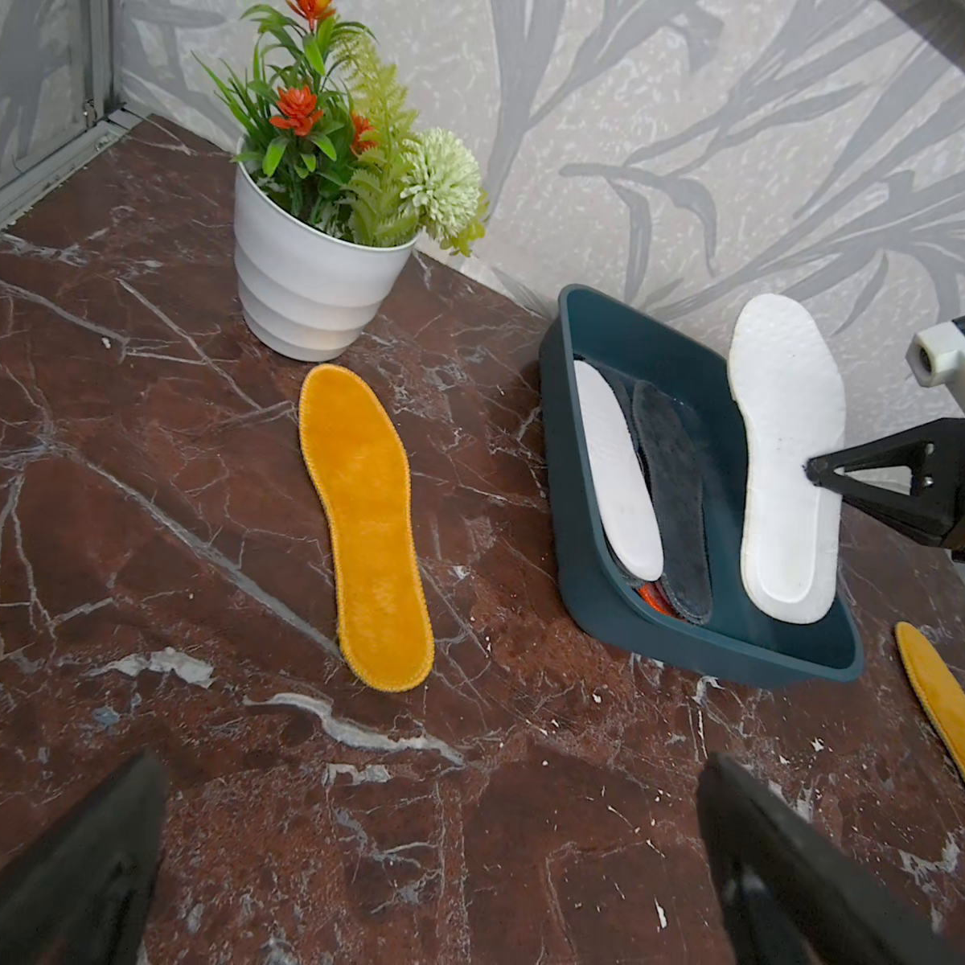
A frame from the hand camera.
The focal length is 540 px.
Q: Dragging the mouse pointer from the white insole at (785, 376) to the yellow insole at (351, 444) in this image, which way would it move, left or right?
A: Left.
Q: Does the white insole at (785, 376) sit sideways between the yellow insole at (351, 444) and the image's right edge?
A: Yes.
